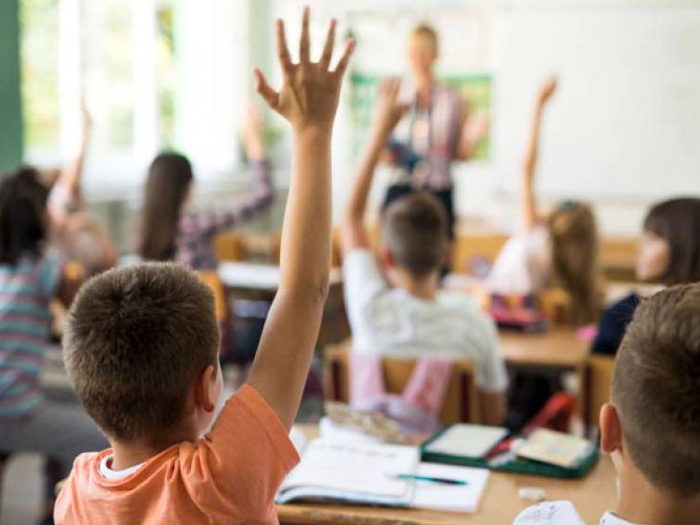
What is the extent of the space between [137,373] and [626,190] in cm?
600

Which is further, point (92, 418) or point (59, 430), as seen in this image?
point (59, 430)

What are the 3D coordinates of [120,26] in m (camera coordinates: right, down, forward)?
(-1.71, -1.76, 7.14)

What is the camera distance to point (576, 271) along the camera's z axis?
13.2 ft

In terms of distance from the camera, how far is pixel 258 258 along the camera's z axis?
22.1 feet

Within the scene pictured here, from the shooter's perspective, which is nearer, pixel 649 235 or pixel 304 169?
pixel 304 169

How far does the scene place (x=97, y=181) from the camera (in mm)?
6759

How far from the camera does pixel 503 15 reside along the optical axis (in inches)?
274

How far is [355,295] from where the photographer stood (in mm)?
2820

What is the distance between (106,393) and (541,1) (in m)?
6.15

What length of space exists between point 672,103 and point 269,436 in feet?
19.7

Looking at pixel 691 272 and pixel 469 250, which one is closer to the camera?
pixel 691 272

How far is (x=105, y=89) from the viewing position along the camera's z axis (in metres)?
7.11

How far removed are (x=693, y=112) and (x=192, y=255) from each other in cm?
386

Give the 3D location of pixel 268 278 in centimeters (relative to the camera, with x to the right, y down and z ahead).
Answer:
(-41, 8, 484)

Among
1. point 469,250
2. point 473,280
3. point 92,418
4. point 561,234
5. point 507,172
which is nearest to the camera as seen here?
point 92,418

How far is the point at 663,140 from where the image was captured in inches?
264

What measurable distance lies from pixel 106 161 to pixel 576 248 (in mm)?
4284

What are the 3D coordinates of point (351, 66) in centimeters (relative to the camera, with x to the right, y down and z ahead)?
(1, -155, 754)

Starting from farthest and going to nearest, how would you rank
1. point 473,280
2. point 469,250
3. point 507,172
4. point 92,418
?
point 507,172 → point 469,250 → point 473,280 → point 92,418

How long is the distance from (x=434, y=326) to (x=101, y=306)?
156 centimetres

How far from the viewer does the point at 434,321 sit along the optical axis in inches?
110

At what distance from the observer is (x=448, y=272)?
5.29 meters
